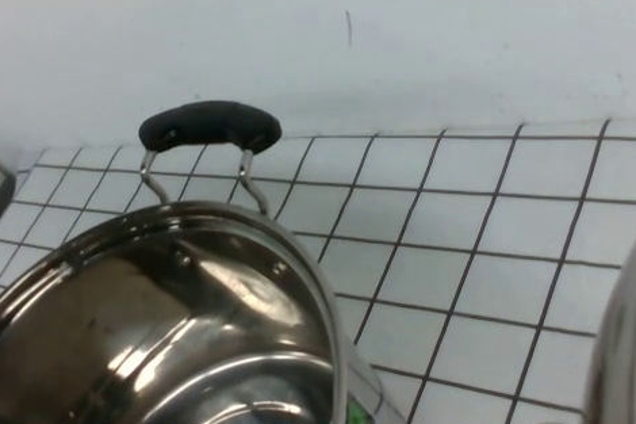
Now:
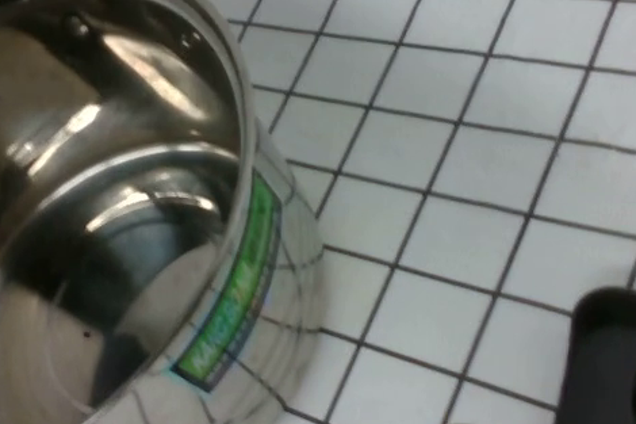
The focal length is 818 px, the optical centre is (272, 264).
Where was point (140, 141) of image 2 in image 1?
[234, 352]
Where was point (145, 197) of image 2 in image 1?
[242, 405]
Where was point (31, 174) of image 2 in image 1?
[137, 388]
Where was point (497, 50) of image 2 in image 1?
[573, 255]
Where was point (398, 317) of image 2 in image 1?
out of view
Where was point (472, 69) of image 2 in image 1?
[551, 274]
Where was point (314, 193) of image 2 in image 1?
[404, 398]
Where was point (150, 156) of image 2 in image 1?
[245, 365]
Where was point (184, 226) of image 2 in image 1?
out of view
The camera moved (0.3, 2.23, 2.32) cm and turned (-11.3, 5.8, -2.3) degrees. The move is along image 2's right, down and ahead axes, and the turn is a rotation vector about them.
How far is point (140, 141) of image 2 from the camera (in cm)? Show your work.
Same point in image 1: (234, 352)
Lens distortion: small
Without the rotation = (234, 352) rotated by (11.3, -5.8, 2.3) degrees = (150, 187)
Disparity in y = 187 − 141 = 46 px
Pixels from centre = 187 − 264 = -77 px
Depth = (focal length × move down − pixels from centre × move ahead) / disparity = (818 × 2.23 − (-77) × 2.32) / 46 = (1824.14 − (-178.64)) / 46 = 2002.78 / 46 = 43.5 cm
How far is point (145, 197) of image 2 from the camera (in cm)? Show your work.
Same point in image 1: (242, 405)
Lens distortion: small
Without the rotation = (242, 405) rotated by (11.3, -5.8, 2.3) degrees = (157, 240)
Disparity in y = 240 − 197 = 43 px
Pixels from centre = 240 − 264 = -24 px
Depth = (focal length × move down − pixels from centre × move ahead) / disparity = (818 × 2.23 − (-24) × 2.32) / 43 = (1824.14 − (-55.68)) / 43 = 1879.82 / 43 = 43.7 cm
